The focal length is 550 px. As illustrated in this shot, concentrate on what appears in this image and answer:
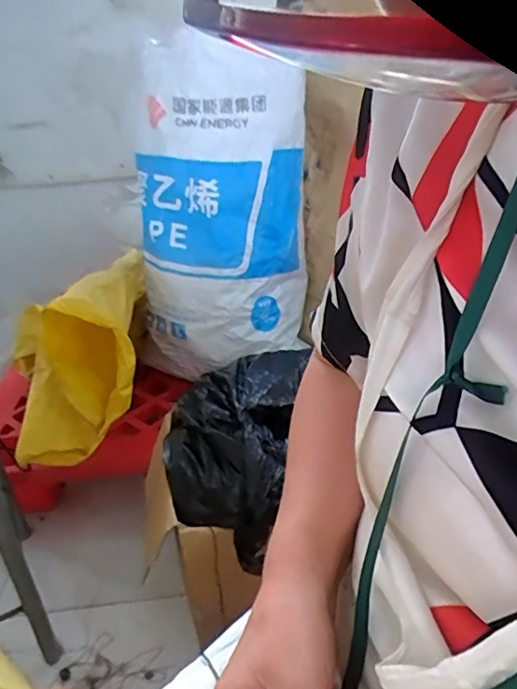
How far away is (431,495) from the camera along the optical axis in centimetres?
24.0

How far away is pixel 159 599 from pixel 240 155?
0.815 metres

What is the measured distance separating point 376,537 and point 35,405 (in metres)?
0.920

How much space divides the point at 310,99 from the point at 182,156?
28.7cm

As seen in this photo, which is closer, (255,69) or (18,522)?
(255,69)

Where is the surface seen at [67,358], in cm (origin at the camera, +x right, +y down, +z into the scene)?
(-35.4, 2.5, 102.8)

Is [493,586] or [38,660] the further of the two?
[38,660]

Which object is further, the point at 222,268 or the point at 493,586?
the point at 222,268

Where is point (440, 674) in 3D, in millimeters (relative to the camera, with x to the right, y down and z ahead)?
(71, 129, 216)

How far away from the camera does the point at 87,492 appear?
1.175m

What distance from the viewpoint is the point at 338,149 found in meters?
1.246

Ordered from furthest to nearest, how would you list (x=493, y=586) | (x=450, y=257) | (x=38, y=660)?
(x=38, y=660) > (x=450, y=257) > (x=493, y=586)

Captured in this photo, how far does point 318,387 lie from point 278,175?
72.6 centimetres

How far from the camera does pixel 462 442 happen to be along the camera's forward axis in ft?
0.738

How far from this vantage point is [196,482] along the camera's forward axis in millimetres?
743

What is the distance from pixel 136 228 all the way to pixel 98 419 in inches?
31.16

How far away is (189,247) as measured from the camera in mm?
1121

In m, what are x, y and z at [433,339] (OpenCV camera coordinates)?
(0.081, -0.002, 0.255)

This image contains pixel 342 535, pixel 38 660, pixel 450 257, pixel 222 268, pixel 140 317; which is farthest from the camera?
pixel 140 317

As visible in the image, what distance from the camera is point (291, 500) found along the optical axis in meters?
0.371

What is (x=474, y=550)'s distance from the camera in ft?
0.742

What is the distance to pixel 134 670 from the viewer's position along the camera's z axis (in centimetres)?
85.1

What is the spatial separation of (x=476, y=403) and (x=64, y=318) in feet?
2.995
